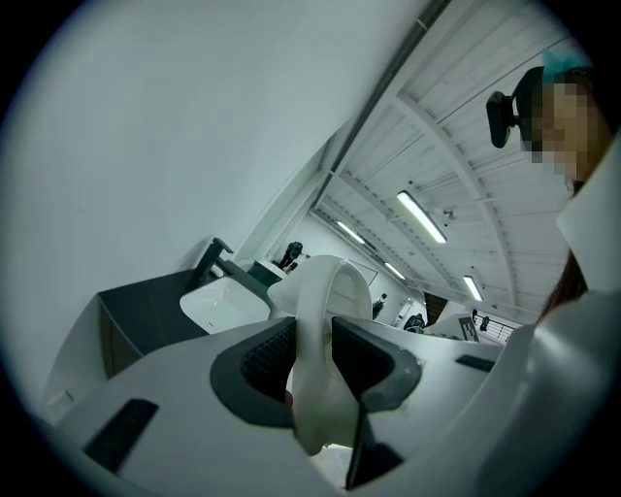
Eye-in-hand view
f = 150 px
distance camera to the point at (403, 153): 153.0 centimeters.
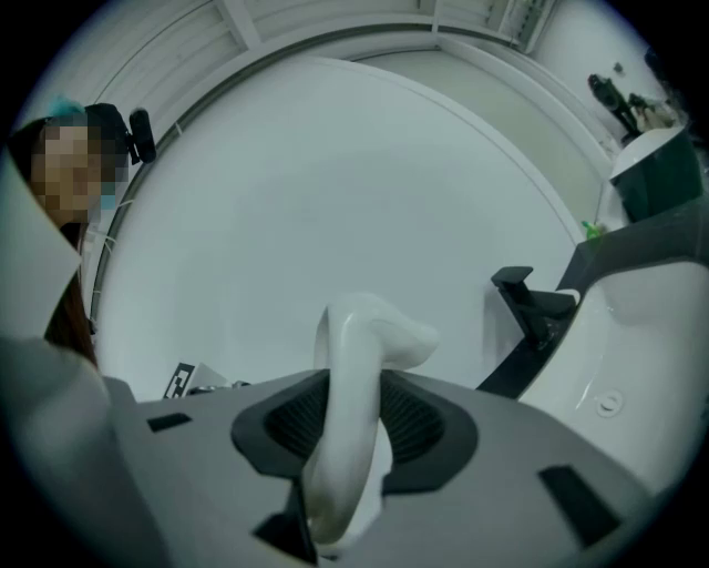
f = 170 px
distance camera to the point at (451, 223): 32.6 centimeters.
